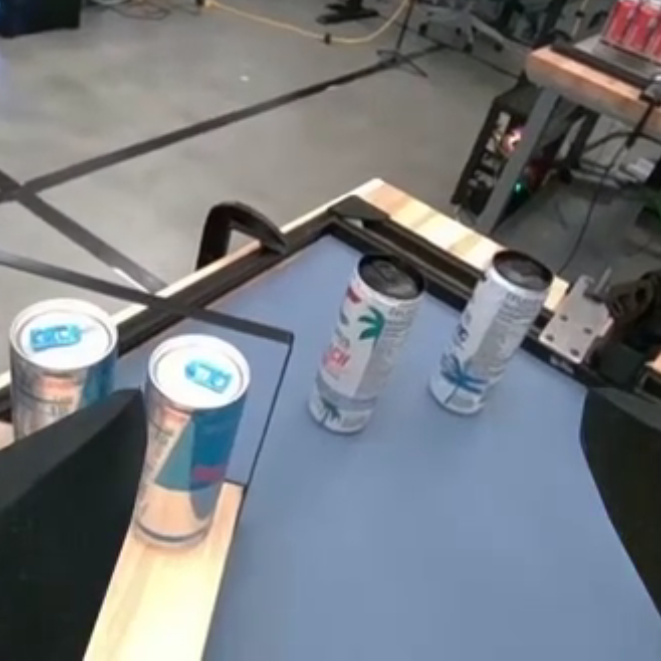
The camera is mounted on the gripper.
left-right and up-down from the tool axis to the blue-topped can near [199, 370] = left 6.6 centimeters, down 9.3 centimeters
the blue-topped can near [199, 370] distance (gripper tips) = 24.0 centimeters
